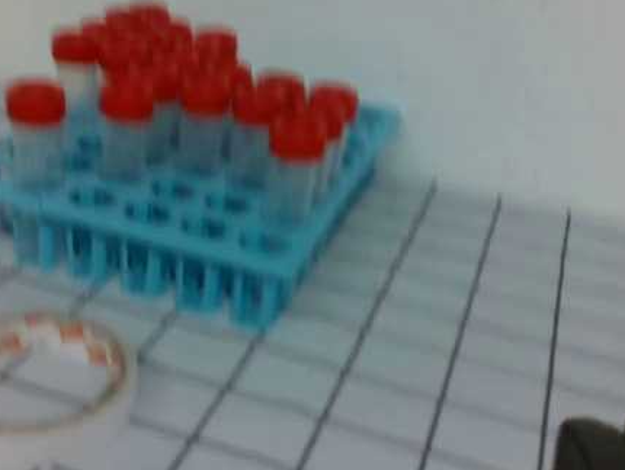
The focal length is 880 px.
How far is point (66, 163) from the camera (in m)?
0.454
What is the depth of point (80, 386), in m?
0.374
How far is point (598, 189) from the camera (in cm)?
57.9
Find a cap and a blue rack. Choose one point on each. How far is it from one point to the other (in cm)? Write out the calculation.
Cap: pixel (34, 102), depth ≈ 40.8 cm
Blue rack: pixel (189, 233), depth ≈ 42.5 cm
Difference across the image ≈ 9.3 cm
Depth difference = 42.5 - 40.8 = 1.7 cm
Straight-line distance = √(difference across the image² + depth difference²) = √(9.3² + 1.7²) = 9.5 cm
